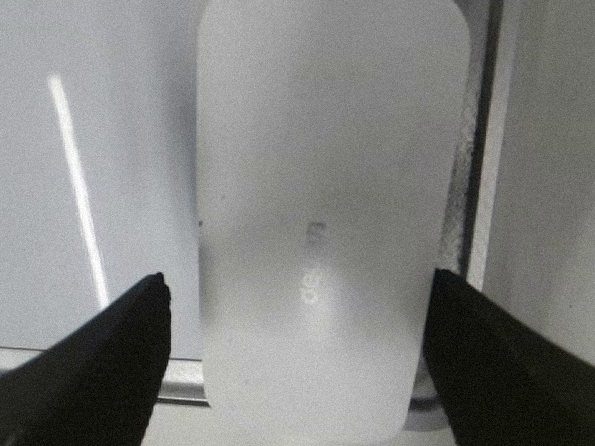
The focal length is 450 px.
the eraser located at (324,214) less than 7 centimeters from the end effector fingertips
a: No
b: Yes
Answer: b
